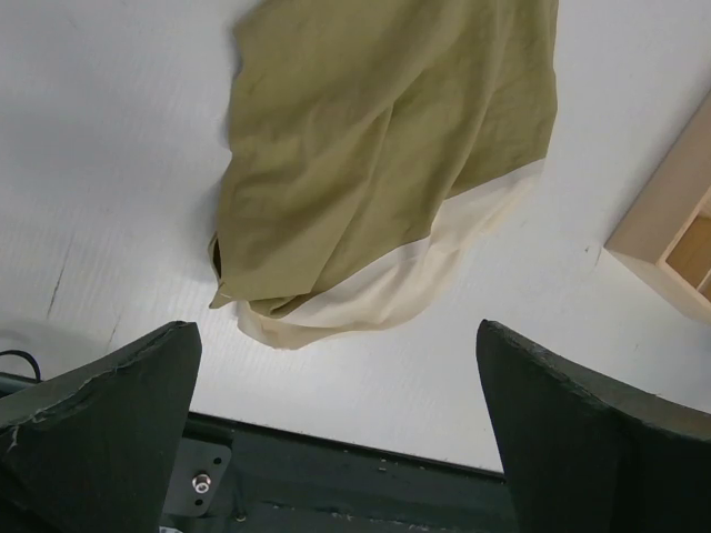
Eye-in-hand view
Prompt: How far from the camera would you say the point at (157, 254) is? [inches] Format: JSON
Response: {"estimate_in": 12.4}

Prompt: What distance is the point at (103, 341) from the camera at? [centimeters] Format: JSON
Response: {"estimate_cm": 32.0}

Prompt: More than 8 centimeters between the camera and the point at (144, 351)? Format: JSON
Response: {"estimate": true}

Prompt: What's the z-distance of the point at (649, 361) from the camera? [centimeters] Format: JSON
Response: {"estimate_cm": 51.1}

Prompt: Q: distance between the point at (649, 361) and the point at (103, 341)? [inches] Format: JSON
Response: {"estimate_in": 20.4}

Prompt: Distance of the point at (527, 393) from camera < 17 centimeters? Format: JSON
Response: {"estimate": true}

